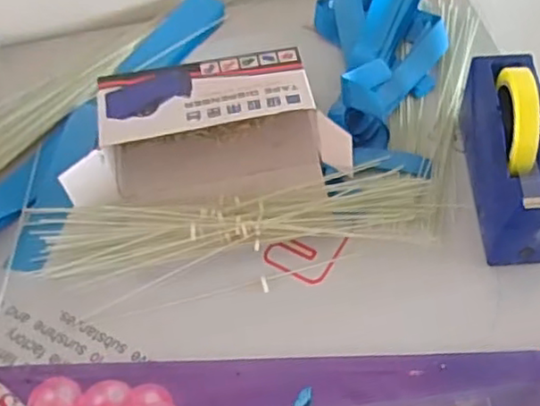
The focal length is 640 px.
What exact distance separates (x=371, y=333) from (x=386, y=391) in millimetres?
75

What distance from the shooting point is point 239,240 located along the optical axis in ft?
2.104

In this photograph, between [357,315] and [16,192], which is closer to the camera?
[357,315]

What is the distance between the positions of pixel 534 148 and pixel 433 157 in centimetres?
14.5

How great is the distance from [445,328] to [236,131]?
32.2cm

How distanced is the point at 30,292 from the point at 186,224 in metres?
0.159

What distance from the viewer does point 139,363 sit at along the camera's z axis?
593 mm

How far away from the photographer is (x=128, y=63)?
2.648 ft

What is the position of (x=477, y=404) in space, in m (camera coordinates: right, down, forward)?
(0.180, 0.176, 0.525)

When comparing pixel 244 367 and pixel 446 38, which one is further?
pixel 446 38

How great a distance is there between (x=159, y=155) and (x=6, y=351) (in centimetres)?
24.6

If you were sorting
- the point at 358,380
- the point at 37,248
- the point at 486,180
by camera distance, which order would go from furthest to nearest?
the point at 37,248 → the point at 486,180 → the point at 358,380

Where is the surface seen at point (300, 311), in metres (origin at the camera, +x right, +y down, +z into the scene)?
(0.030, 0.106, 0.619)

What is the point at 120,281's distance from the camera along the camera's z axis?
642 millimetres

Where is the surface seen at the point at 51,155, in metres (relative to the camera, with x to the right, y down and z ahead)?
(-0.231, -0.048, 0.753)

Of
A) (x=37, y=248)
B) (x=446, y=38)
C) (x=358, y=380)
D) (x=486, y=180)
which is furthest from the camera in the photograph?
(x=446, y=38)

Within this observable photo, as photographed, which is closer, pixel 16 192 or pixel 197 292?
pixel 197 292

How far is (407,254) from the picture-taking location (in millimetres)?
625

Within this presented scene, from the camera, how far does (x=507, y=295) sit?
59.3 cm

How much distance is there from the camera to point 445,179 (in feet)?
2.237

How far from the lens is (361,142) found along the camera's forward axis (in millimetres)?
705

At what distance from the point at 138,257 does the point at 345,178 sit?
0.731 ft

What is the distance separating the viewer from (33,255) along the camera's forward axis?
0.677m
